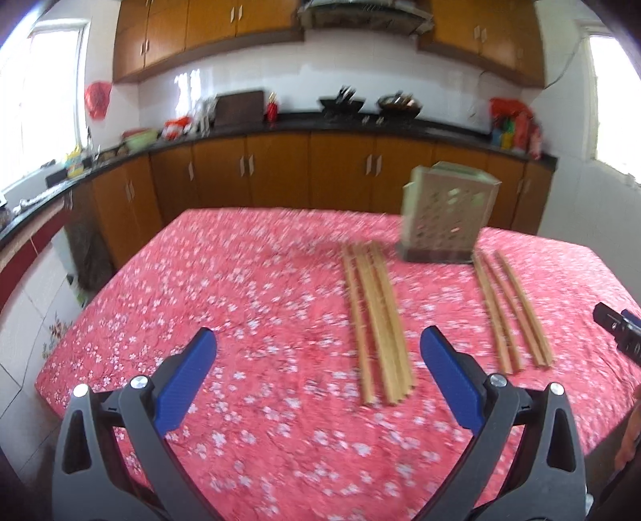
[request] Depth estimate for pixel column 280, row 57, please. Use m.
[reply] Around 1.427 m
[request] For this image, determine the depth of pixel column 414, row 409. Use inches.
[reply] Around 6.8 in
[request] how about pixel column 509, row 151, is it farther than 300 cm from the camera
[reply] No
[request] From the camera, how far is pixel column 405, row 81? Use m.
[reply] Around 1.483 m
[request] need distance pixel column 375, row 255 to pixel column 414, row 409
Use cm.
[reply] Around 24.1 cm
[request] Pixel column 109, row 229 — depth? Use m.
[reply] Around 1.060 m
